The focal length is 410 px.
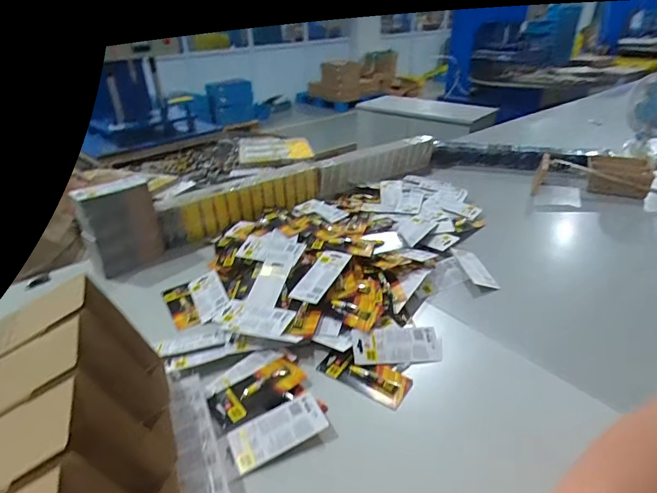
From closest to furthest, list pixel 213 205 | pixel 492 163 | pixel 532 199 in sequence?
1. pixel 213 205
2. pixel 532 199
3. pixel 492 163

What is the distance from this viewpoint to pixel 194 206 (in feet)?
3.555

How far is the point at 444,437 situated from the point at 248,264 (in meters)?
0.542

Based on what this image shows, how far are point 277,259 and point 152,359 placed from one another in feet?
1.110

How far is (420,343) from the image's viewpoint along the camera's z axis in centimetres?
74.5

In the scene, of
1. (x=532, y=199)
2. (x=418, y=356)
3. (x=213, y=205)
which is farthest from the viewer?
(x=532, y=199)

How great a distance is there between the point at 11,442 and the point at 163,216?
29.94 inches

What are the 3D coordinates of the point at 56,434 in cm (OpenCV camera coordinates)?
(-22.9, 15.8, 34.5)

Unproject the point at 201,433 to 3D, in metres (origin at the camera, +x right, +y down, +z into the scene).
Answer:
(-0.175, 0.258, 0.565)

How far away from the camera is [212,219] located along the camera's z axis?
1130 millimetres

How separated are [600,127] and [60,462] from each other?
2461 mm

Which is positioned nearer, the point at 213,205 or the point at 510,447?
the point at 510,447

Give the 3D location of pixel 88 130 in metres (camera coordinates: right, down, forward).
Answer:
(-1.073, -0.519, 1.833)

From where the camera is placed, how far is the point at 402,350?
732 mm

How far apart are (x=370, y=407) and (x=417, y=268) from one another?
353 millimetres

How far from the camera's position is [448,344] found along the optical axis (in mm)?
741

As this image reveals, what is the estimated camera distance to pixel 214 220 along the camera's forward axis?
1132 mm

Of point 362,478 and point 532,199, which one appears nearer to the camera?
point 362,478

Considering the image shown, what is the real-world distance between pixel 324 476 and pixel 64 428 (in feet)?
1.272

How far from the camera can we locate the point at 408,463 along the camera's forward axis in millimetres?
601

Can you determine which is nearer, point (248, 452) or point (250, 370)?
point (248, 452)

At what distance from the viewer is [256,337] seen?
29.00 inches

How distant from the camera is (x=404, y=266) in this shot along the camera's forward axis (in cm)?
89.7
